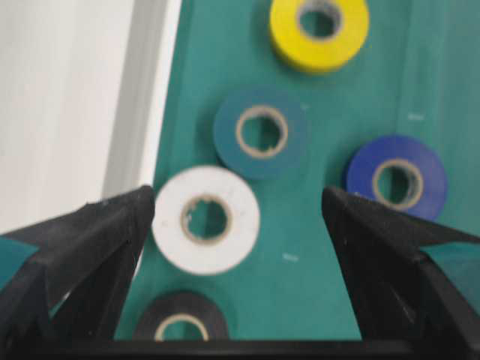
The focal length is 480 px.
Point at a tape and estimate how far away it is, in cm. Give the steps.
Location: (312, 54)
Opposite edges: (271, 36), (366, 36)
Span in pixels = 366 − 271 = 95 px
True span ≈ 7.3 cm
Distance from the camera = focal length × true span ÷ span in pixels = 480 × 7.3 ÷ 95 = 36.9 cm
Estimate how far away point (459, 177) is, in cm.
37.8
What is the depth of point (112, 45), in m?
0.377
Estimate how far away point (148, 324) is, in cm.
33.5
